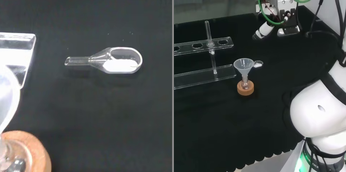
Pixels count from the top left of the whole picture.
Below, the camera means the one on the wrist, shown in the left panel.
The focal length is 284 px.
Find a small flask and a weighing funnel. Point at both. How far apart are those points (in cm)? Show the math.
Small flask: pixel (1, 166), depth ≈ 28.9 cm
Weighing funnel: pixel (120, 61), depth ≈ 39.2 cm
Offset across the image ≈ 17.2 cm
Depth offset = 39.2 − 28.9 = 10.3 cm
Total distance = √(offset across the image² + depth offset²) = √(17.2² + 10.3²) = 20.0 cm
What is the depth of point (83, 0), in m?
0.474
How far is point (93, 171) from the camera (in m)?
0.327
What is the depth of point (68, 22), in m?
0.451
